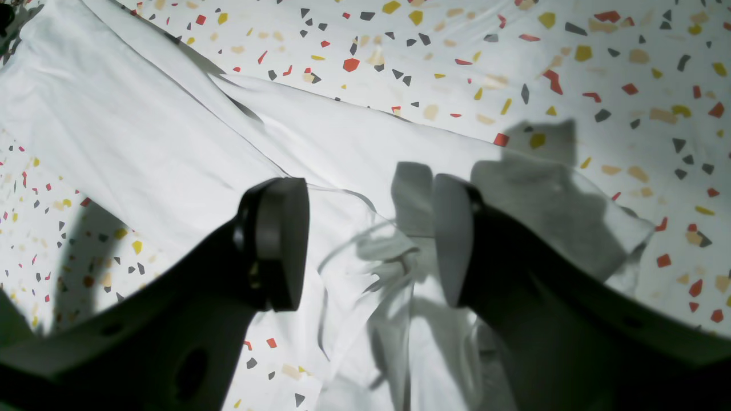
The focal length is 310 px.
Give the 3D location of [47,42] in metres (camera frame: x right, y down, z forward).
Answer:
(-0.342, -0.176, 0.329)

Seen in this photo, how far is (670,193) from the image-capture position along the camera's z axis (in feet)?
0.781

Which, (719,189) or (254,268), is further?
(719,189)

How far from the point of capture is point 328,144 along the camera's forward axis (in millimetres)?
279

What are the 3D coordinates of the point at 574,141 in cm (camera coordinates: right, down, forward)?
(16.8, -5.2, 25.1)

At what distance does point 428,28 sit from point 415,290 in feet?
0.752

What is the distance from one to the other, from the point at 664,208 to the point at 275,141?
32.1cm

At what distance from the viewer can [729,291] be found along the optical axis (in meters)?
0.227

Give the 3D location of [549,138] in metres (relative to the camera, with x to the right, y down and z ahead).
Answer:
(0.150, -0.055, 0.254)

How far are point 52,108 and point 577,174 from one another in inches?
20.15

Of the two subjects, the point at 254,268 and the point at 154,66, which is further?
the point at 154,66

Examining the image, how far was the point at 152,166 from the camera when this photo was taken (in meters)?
0.303

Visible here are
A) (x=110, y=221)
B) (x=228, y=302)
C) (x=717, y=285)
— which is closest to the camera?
(x=228, y=302)

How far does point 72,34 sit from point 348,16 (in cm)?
29.4

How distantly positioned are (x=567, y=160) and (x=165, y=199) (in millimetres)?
358

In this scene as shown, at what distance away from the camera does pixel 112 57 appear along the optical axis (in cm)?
31.5

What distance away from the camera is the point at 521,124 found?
0.259 metres

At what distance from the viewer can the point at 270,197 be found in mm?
85

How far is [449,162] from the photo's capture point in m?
0.262

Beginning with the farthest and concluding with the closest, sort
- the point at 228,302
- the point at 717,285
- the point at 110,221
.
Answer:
the point at 110,221, the point at 717,285, the point at 228,302

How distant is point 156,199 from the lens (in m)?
0.301

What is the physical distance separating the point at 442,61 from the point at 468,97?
0.132ft
